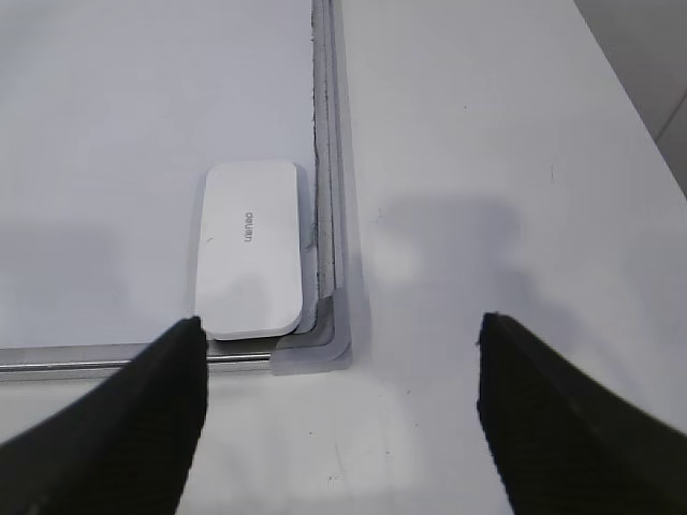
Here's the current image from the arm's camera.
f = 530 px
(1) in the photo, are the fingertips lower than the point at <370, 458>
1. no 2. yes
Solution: 1. no
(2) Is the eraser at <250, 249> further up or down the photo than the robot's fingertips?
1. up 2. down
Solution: 1. up
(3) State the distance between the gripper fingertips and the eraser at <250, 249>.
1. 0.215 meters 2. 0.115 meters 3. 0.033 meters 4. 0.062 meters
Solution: 1. 0.215 meters
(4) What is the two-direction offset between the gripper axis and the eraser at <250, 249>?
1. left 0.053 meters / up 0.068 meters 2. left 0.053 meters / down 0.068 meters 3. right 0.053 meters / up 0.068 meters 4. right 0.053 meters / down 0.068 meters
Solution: 2. left 0.053 meters / down 0.068 meters
